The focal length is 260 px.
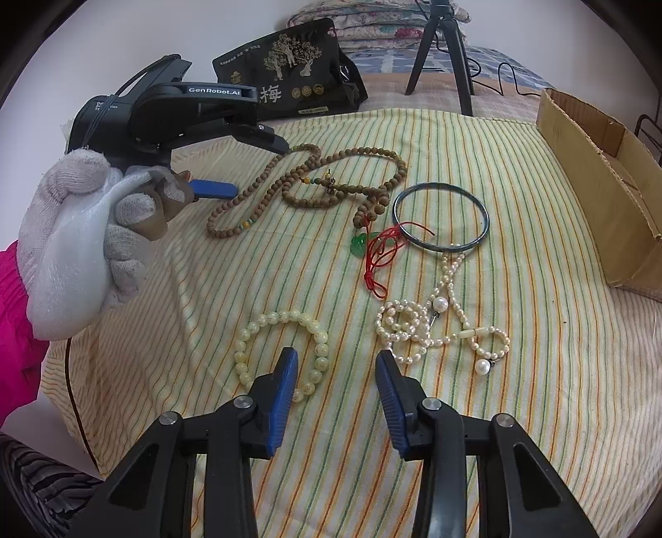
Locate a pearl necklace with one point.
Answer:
(438,326)

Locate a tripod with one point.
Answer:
(453,49)

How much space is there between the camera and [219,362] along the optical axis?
14.9 cm

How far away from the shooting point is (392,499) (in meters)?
0.089

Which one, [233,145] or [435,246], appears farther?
[233,145]

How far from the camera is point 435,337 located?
0.126 metres

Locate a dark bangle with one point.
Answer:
(440, 215)

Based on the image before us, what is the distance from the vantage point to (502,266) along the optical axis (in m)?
0.132

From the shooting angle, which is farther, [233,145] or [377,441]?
[233,145]

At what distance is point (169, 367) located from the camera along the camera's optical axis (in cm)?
15.5

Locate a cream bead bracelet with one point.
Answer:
(320, 347)

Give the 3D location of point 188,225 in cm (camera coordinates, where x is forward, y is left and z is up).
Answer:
(23.0, 15.2, 6.5)

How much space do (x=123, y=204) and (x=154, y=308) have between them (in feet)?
0.392

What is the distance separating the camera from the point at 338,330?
140mm

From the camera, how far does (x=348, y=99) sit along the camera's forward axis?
267 millimetres

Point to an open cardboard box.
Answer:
(599, 165)

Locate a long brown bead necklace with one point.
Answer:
[310,182]

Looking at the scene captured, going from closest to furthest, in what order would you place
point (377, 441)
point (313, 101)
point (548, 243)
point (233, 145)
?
point (377, 441) → point (548, 243) → point (313, 101) → point (233, 145)

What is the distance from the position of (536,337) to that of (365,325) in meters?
0.101

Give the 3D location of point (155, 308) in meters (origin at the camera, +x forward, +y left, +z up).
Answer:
(0.187, 0.160, -0.018)

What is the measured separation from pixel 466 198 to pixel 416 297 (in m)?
0.094

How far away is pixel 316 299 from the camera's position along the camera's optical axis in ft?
0.499

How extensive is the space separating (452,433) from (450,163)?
0.212 meters
